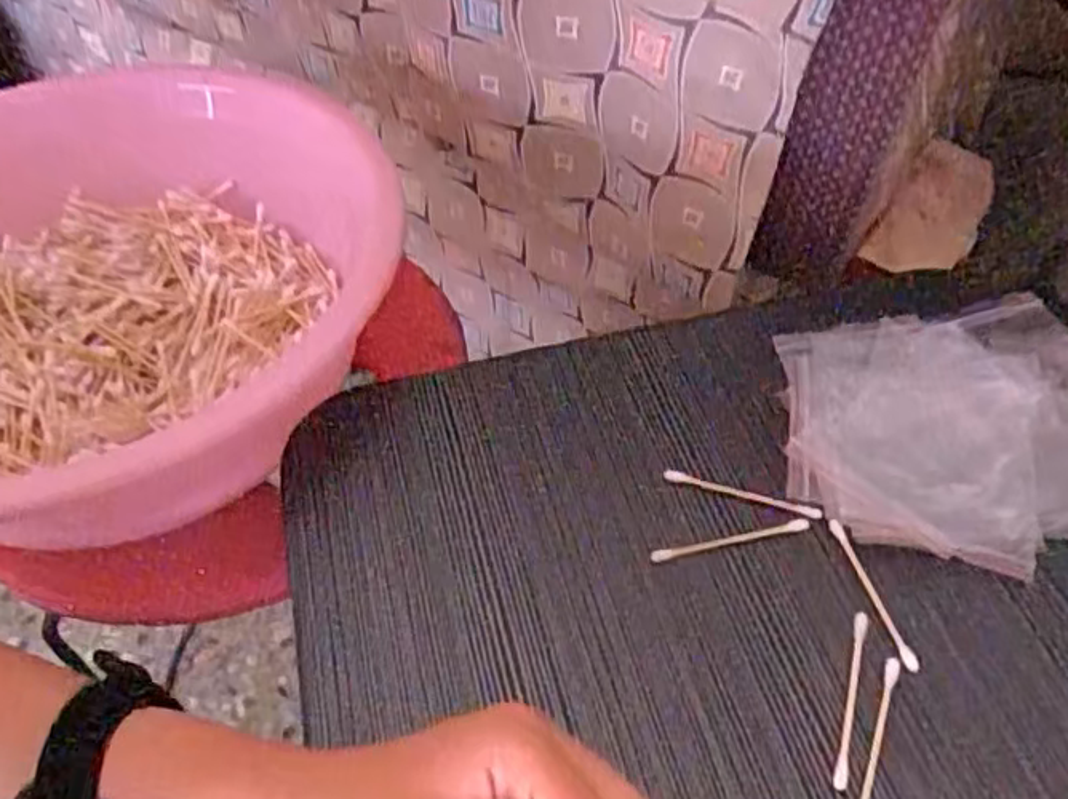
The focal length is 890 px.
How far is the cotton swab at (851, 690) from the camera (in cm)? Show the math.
Endpoints: (863, 611), (838, 791)
True size ≈ 6.9 cm
Apparent size = √((863 − 838)² + (791 − 611)²) = 182 px
Distance from the camera = focal length × true size / apparent size = 890 × 6.9 / 182 = 33.7 cm
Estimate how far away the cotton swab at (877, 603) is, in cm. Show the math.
Endpoints: (832, 519), (915, 672)
True size ≈ 7.2 cm
Apparent size = √((915 − 832)² + (672 − 519)²) = 174 px
Distance from the camera = focal length × true size / apparent size = 890 × 7.2 / 174 = 36.8 cm
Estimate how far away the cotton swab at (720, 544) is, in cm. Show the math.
Endpoints: (649, 559), (809, 523)
True size ≈ 7.1 cm
Apparent size = √((809 − 649)² + (559 − 523)²) = 164 px
Distance from the camera = focal length × true size / apparent size = 890 × 7.1 / 164 = 38.5 cm
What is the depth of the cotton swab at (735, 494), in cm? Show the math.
Endpoints: (662, 473), (823, 516)
True size ≈ 7.4 cm
Apparent size = √((823 − 662)² + (516 − 473)²) = 167 px
Distance from the camera = focal length × true size / apparent size = 890 × 7.4 / 167 = 39.4 cm
